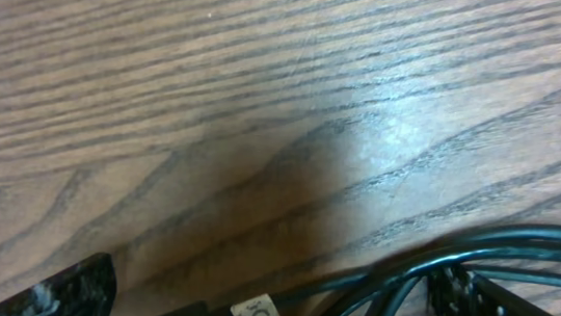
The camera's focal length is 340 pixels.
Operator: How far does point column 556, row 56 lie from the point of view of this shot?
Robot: It's 10 centimeters away.
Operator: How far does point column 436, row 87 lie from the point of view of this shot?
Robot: It's 10 centimeters away.
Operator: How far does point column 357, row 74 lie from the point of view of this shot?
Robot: It's 10 centimeters away.
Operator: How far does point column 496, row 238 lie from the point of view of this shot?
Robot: It's 10 centimeters away.
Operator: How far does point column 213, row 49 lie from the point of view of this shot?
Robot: It's 11 centimeters away.
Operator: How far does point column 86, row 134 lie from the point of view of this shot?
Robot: It's 11 centimeters away.
